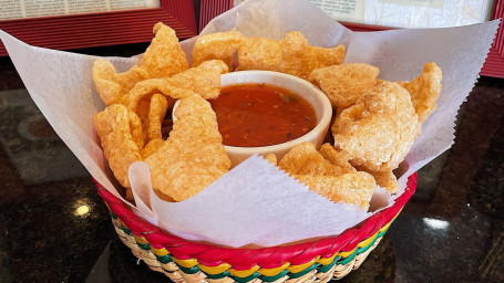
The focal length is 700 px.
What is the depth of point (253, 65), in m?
0.46
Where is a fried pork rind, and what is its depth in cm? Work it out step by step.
Position in the image: (287, 54)
Opposite edges: (238, 53), (343, 56)
Apparent span = sqrt((343 - 238)^2 + (56 - 53)^2) = 105 px
Real span ≈ 6.9 cm
Distance from the camera = focal length * real span / apparent span = 700 * 6.9 / 105 = 46.0 cm
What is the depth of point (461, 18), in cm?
55.3
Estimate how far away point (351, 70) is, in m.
0.43
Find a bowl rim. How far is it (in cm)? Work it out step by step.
Position in the image: (290, 143)
Opposite edges: (173, 109), (331, 113)
Apparent span = sqrt((331 - 173)^2 + (113 - 109)^2) = 158 px
Real span ≈ 9.3 cm
Distance from the camera = focal length * real span / apparent span = 700 * 9.3 / 158 = 41.2 cm
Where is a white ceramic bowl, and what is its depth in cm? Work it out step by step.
Position in the image: (296, 88)
Opposite edges: (173, 112), (331, 111)
Apparent span = sqrt((331 - 173)^2 + (112 - 111)^2) = 158 px
Real span ≈ 9.8 cm
Distance from the camera = focal length * real span / apparent span = 700 * 9.8 / 158 = 43.4 cm
